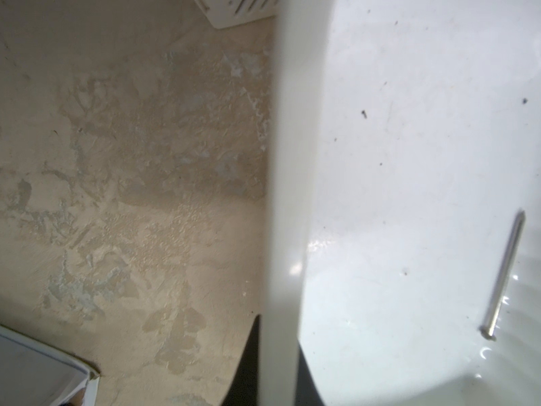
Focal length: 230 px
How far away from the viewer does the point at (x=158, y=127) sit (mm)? about 134 millimetres
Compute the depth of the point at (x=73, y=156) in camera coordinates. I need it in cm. about 14.4 centimetres
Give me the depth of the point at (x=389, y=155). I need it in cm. about 11.0 centimetres
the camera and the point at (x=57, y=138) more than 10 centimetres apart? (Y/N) Y
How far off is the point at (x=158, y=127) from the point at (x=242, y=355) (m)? about 0.119 metres
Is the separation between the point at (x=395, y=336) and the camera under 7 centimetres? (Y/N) N
